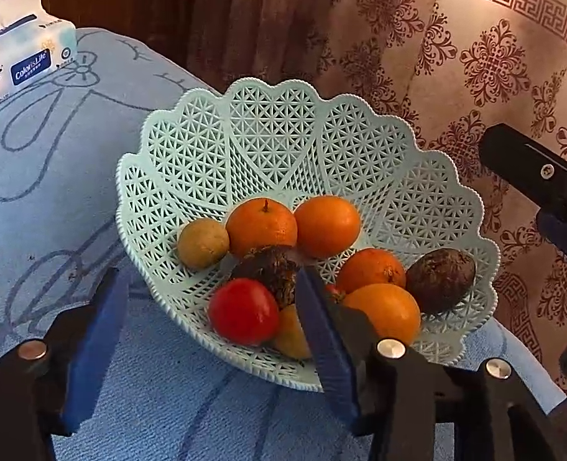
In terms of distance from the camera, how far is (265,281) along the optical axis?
0.174 meters

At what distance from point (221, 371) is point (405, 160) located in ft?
0.612

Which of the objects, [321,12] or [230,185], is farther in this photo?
[321,12]

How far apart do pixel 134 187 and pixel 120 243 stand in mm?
44

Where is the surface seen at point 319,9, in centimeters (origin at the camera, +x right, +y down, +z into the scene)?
(9.3, -46.1, 71.6)

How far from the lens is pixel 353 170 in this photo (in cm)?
27.4

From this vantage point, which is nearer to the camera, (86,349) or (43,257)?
(86,349)

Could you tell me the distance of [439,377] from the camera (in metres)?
0.080

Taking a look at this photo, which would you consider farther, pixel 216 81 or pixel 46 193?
pixel 216 81

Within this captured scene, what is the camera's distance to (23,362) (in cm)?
6.3

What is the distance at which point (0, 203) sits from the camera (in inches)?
7.56

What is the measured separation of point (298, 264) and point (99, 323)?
0.360ft

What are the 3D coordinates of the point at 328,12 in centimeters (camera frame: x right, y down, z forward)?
(11.1, -44.4, 70.3)

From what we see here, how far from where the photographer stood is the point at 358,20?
713mm

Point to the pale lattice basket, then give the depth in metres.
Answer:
(277, 139), 0.268 metres

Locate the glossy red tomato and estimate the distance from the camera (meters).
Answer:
(243,310), 0.152 meters

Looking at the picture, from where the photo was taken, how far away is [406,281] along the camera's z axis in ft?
0.661

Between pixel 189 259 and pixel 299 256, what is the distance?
54mm

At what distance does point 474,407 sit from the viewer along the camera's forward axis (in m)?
0.071
